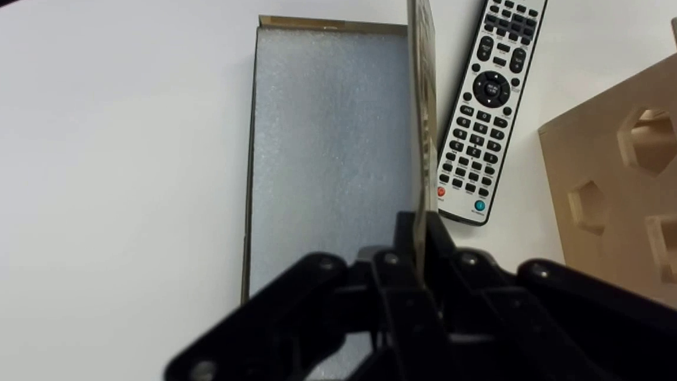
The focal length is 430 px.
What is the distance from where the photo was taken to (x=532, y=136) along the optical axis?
364mm

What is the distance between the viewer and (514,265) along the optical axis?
345 millimetres

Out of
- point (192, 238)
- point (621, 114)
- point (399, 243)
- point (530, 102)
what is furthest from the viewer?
point (530, 102)

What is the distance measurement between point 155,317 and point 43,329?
7.6 centimetres

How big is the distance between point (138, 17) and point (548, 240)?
375mm

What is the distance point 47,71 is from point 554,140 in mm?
398

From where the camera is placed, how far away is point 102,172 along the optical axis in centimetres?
32.3

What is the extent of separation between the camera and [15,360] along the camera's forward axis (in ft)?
0.973

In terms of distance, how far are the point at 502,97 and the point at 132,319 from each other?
32.4 centimetres

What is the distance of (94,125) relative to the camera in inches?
12.90

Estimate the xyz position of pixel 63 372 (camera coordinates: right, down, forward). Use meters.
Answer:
(-0.192, 0.127, 0.298)

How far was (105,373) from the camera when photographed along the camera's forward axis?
301 millimetres

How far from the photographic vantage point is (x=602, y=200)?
1.008ft

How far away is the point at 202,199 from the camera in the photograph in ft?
1.071

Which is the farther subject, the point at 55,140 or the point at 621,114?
the point at 55,140

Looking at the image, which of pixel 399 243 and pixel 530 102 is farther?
pixel 530 102

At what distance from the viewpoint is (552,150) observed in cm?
34.8

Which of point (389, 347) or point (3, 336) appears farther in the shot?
point (3, 336)

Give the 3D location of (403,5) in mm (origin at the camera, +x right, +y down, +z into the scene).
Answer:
(55, -157, 368)

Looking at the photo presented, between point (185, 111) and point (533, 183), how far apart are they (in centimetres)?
28.6

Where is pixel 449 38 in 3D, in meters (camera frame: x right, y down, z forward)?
(0.094, -0.128, 0.367)

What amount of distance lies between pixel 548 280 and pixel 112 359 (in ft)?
0.986

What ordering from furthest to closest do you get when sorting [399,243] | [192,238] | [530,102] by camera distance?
[530,102] → [192,238] → [399,243]
